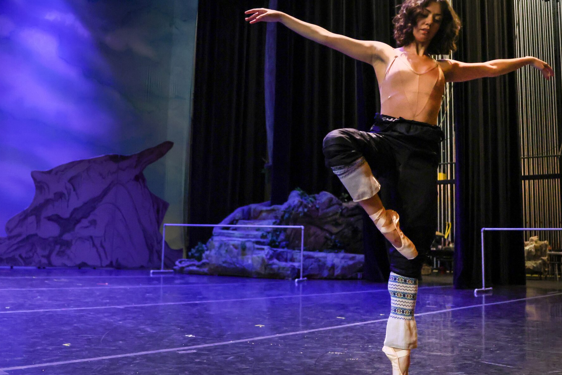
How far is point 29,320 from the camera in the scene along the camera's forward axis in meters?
3.13

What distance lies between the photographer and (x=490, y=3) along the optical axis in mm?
7715

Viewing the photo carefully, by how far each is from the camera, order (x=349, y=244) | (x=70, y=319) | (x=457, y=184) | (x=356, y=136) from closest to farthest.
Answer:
1. (x=356, y=136)
2. (x=70, y=319)
3. (x=457, y=184)
4. (x=349, y=244)

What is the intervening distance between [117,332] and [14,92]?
7.32 meters

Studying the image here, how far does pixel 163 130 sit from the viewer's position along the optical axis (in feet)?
35.8

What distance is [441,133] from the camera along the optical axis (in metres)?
2.00

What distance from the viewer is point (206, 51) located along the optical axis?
37.5 feet

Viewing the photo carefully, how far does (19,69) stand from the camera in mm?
8977

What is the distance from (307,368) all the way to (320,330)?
0.99 metres

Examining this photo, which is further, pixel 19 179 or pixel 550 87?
pixel 550 87

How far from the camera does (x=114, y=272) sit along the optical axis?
28.4 ft

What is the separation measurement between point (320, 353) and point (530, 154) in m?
10.2

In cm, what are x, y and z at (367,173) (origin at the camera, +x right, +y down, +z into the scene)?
(26, -4, 177)

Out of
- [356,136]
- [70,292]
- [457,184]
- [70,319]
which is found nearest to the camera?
[356,136]

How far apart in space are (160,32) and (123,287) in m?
6.63

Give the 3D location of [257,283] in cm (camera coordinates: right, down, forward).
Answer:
(-28, 110, 679)

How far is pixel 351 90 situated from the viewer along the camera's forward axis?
36.6ft

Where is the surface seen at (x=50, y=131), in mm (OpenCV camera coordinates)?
(-3747, -912, 9353)

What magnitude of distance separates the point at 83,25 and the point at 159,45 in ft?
5.12

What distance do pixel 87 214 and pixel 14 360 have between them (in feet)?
26.5

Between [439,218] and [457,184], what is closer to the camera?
[457,184]

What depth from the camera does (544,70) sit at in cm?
224
